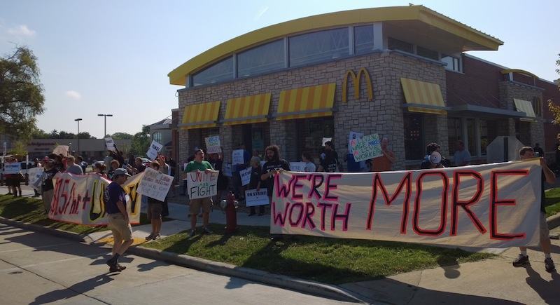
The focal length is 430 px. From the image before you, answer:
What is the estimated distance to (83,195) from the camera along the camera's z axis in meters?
11.2

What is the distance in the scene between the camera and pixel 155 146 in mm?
12867

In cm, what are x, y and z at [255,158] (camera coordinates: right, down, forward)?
(-64, 16, 1095)

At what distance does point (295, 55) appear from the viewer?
16375mm

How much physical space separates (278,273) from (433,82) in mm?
10975

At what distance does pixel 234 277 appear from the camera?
6875 mm

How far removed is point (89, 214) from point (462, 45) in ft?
48.3

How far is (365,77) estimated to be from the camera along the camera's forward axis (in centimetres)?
1349

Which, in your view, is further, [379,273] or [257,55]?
[257,55]

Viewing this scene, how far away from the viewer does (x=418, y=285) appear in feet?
18.8

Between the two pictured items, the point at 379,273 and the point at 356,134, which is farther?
the point at 356,134

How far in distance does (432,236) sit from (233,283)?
3.01 m

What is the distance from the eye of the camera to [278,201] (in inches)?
309

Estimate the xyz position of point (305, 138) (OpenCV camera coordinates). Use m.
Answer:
(0.96, -0.53, 16.06)

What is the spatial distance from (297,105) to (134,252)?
8174mm

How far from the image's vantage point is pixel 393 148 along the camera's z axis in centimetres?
1313

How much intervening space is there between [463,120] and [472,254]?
39.8ft

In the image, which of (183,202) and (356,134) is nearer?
(356,134)

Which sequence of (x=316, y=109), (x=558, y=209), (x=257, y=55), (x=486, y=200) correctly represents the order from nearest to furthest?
(x=486, y=200), (x=558, y=209), (x=316, y=109), (x=257, y=55)

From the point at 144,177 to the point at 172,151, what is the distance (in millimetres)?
14334

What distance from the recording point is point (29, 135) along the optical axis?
84.9ft

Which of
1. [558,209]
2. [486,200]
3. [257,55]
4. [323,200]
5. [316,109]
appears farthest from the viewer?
[257,55]

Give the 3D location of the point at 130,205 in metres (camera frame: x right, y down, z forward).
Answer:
(-3.46, 1.21, 9.89)
